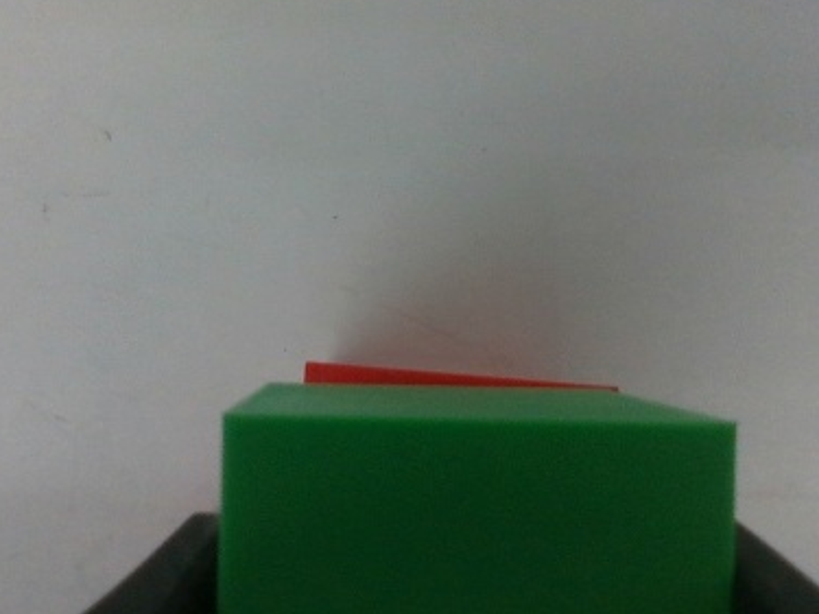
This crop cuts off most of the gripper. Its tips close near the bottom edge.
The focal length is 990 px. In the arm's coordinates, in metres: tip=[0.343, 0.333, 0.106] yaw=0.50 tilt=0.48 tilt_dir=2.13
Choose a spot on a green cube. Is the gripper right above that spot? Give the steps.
Green cube: at (477, 551)
Going straight down, the gripper lands at: (455, 586)
Offset right in the image ≈ 0.002 m
Offset up in the image ≈ 0.005 m
Image right, in the arm's axes = (cos(yaw), sin(yaw)) = (cos(0.50), sin(0.50)) = (0.878, 0.479)
Image up, in the arm's axes = (-sin(yaw), cos(yaw)) = (-0.479, 0.878)
Move = offset right * image right + offset up * image up = 0.002 * (0.878, 0.479) + 0.005 * (-0.479, 0.878) = (-0.001, 0.005) m
Target = tip + move = (0.343, 0.333) + (-0.001, 0.005) = (0.342, 0.338) m
Distance to move = sqrt((-0.001)^2 + 0.005^2) = 0.005 m
Lined up (within 0.02 m)? 0.005 < 0.02, so yes
